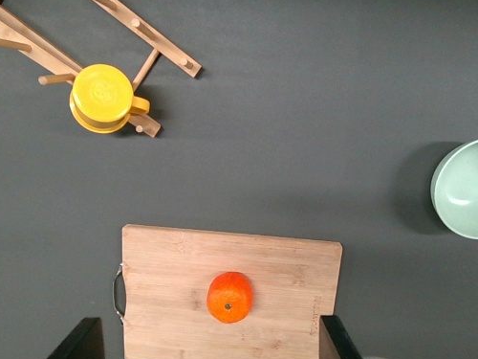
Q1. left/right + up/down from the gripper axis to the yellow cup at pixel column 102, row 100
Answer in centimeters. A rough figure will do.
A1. 14 cm to the left, 15 cm up

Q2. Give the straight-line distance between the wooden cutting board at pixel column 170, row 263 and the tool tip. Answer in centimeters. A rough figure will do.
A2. approximately 42 cm

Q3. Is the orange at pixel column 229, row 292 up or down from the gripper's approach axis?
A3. down

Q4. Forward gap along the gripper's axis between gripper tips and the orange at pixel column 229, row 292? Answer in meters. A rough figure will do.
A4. approximately 0.34 m

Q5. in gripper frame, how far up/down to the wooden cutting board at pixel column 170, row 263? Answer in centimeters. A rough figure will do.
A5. 7 cm down

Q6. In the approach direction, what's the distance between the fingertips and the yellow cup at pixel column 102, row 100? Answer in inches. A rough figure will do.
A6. approximately 11 in

